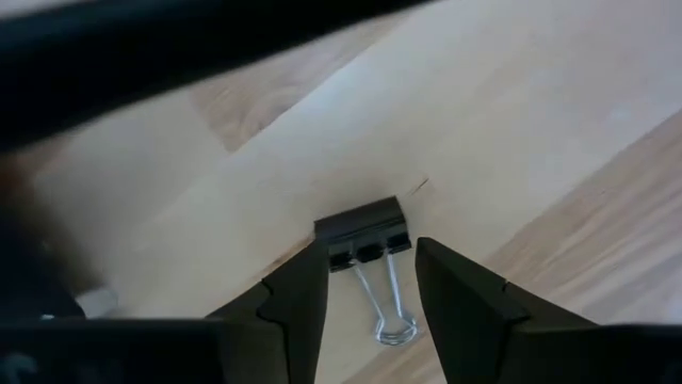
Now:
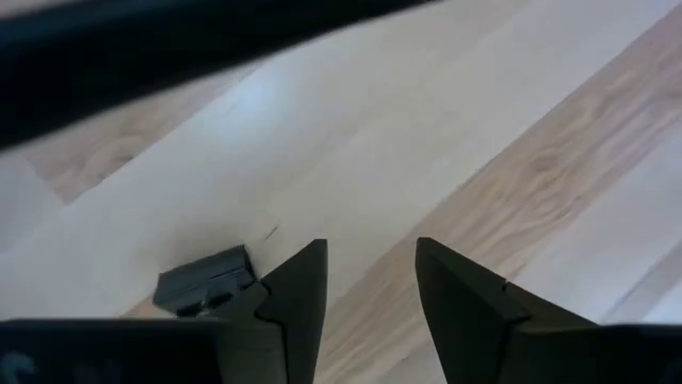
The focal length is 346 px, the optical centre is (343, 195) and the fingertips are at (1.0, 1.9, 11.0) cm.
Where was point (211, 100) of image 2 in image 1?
[365, 48]
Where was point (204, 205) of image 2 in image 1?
[355, 156]
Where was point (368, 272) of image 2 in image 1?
[515, 236]
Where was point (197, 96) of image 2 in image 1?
[350, 45]
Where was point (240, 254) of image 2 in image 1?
[391, 205]
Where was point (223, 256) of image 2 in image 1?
[374, 207]
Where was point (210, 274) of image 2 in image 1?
[362, 224]
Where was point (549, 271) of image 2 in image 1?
out of view
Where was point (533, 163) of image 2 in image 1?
out of view
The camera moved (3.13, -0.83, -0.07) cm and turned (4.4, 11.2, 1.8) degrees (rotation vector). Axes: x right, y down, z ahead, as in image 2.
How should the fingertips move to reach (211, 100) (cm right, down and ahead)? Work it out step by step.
In image 1: (365, 48)
Lens distortion: small
With the camera's turn undone = (365, 48) rotated by (-4.4, -11.2, -1.8) degrees = (293, 78)
Parallax in x = 293 - 211 = 82 px
Pixels from centre = 293 - 343 = -50 px
Depth = (focal length * move right - pixels from centre * move ahead) / parallax = (346 * 3.13 - (-50) * (-0.07)) / 82 = (1082.98 - 3.5) / 82 = 1079.48 / 82 = 13.2 cm
Right of the camera = (x - centre x) * depth / focal length = (211 - 343) * 13.2 / 346 = -5.0 cm
Down from the camera = (y - centre y) * depth / focal length = (100 - 195) * 13.2 / 346 = -3.6 cm
From the fingertips = (right, down, depth) - fingertips = (-5.0, -3.6, 13.2) - (1.0, 1.9, 11.0) = (-6.0, -5.5, 2.2) cm
Between the fingers? no
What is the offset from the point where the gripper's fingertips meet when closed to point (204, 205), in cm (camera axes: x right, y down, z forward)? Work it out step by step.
In image 1: (355, 156)
Lens distortion: small
With the camera's turn undone = (355, 156) rotated by (-4.4, -11.2, -1.8) degrees = (286, 183)
Parallax in x = 286 - 204 = 82 px
Pixels from centre = 286 - 343 = -57 px
Depth = (focal length * move right - pixels from centre * move ahead) / parallax = (346 * 3.13 - (-57) * (-0.07)) / 82 = (1082.98 - 3.99) / 82 = 1078.99 / 82 = 13.2 cm
Right of the camera = (x - centre x) * depth / focal length = (204 - 343) * 13.2 / 346 = -5.3 cm
Down from the camera = (y - centre y) * depth / focal length = (205 - 195) * 13.2 / 346 = 0.4 cm
From the fingertips = (right, down, depth) - fingertips = (-5.3, 0.4, 13.2) - (1.0, 1.9, 11.0) = (-6.3, -1.5, 2.2) cm
Between the fingers? no
